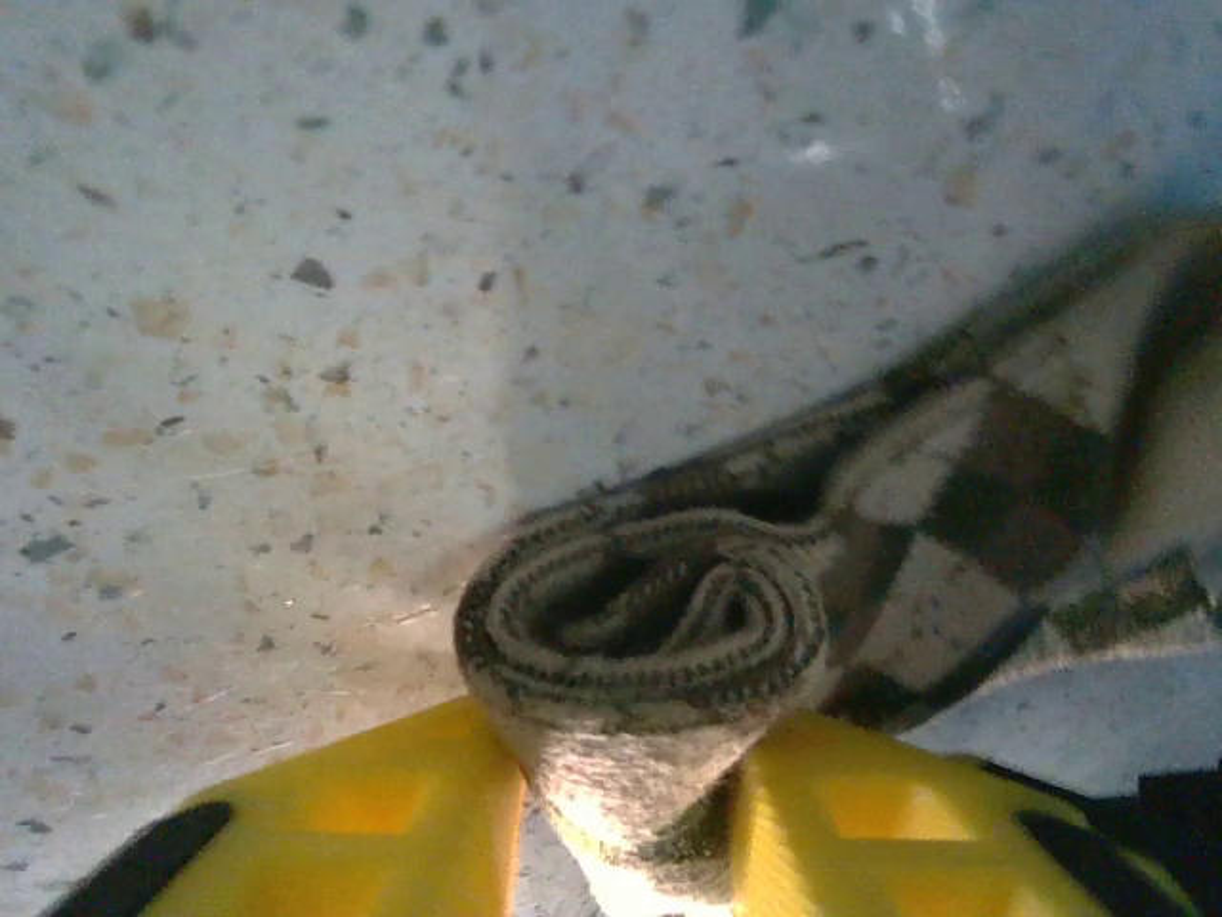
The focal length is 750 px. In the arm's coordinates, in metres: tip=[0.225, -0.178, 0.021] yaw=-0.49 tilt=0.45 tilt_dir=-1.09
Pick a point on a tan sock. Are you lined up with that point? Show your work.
Tan sock: pixel (640, 621)
Spot straight below the gripper: (621, 730)
Offset right in the image ≈ 0.002 m
Offset up in the image ≈ 0.022 m
Image right, in the arm's axes = (cos(yaw), sin(yaw)) = (cos(-0.49), sin(-0.49)) = (0.882, -0.471)
Image up, in the arm's axes = (-sin(yaw), cos(yaw)) = (0.471, 0.882)
Move = offset right · image right + offset up · image up = 0.002 · (0.882, -0.471) + 0.022 · (0.471, 0.882) = (0.012, 0.018) m
Target = tip + move = (0.225, -0.178) + (0.012, 0.018) = (0.237, -0.160) m
Length of the move = √(0.012² + 0.018²) = 0.022 m
Lined up (within 0.02 m)? 0.022 ≥ 0.02, so no
